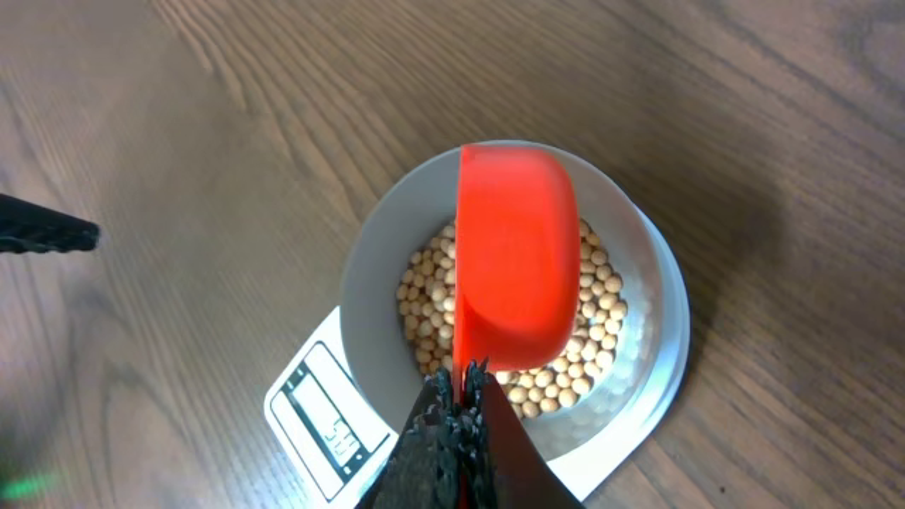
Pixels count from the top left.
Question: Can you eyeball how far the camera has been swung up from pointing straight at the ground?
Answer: About 25°

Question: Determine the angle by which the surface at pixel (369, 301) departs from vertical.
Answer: About 11°

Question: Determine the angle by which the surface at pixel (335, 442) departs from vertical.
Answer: About 84°

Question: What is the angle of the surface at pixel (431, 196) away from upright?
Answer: About 15°

